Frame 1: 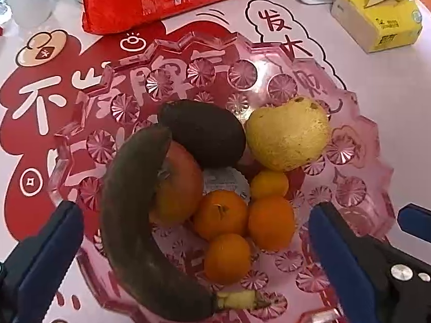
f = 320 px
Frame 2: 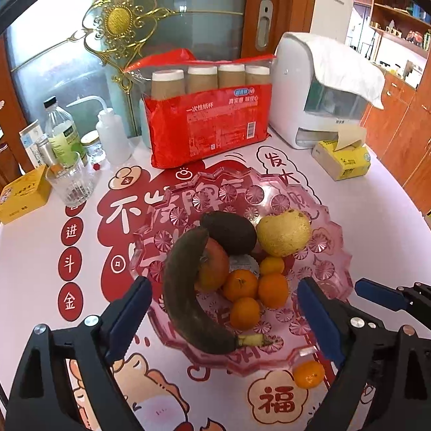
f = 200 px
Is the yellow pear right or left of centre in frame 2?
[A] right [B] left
A
